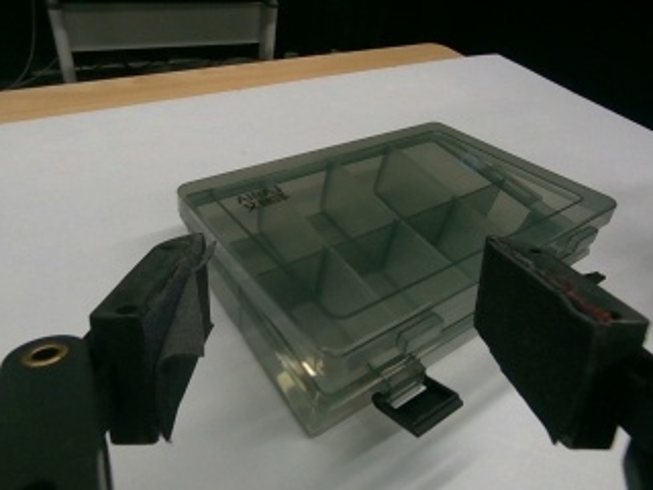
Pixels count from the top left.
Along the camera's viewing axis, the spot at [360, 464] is 7.3 in out.
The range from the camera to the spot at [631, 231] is 13.9 in.
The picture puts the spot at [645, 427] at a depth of 2.6 in.
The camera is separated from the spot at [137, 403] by 2.7 in.
